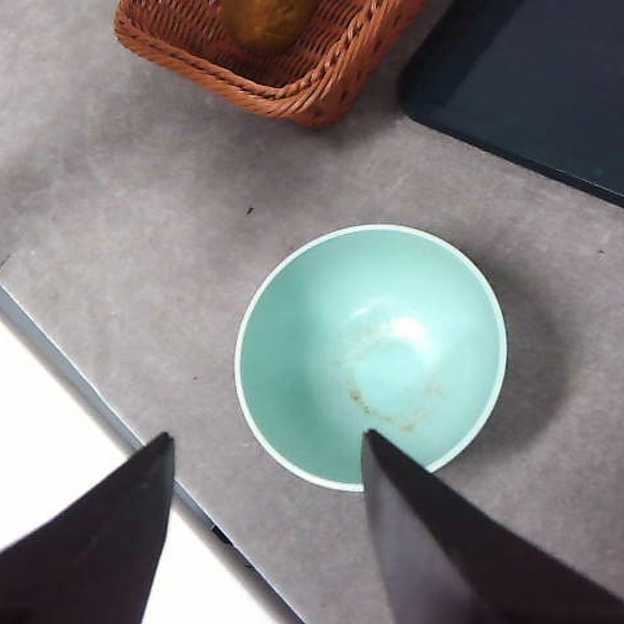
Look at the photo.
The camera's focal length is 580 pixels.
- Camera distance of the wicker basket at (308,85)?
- 306 millimetres
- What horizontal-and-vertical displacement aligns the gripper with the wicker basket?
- 22 millimetres to the right / 71 millimetres up
